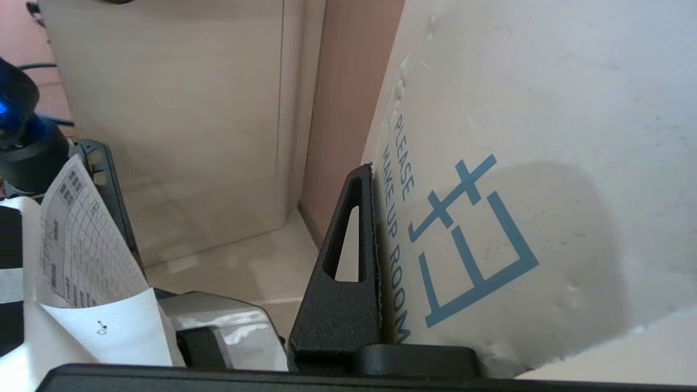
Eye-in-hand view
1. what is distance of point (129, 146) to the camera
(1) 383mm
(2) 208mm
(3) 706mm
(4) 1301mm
3
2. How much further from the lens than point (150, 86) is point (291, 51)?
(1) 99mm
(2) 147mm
1
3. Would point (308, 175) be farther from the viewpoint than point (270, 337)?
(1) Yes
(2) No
1
